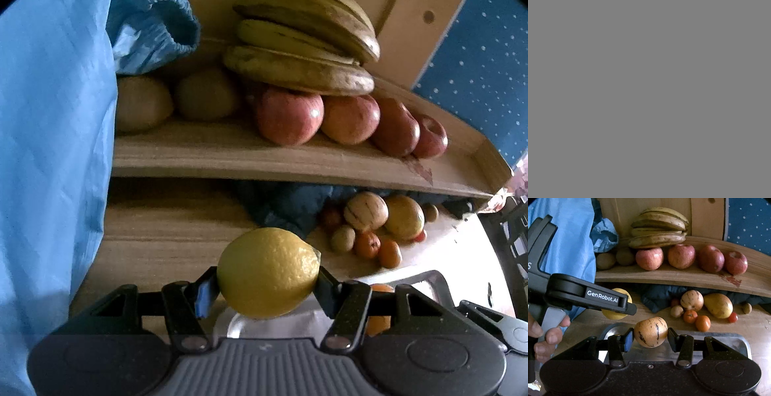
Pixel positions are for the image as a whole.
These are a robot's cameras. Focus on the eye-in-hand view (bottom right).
i need the depth for the spot at pixel (608, 230)
Answer in cm.
23.8 cm
Can you tell if the cherry tomato near (732, 317) is more than 8 cm away from the camera? Yes or no?
yes
how far the metal tray near (725, 339) from the spot at pixel (606, 246)
Answer in cm.
35.8 cm
The yellow mango near (719, 305) is how far from the spot at pixel (746, 303) (cm)?
11.1 cm
Let me know the depth of the metal tray near (725, 339). Answer in cm.
18.0 cm
Determine the distance from the spot at pixel (741, 339) to the cherry tomato near (732, 317). Answer in cm.
5.4 cm
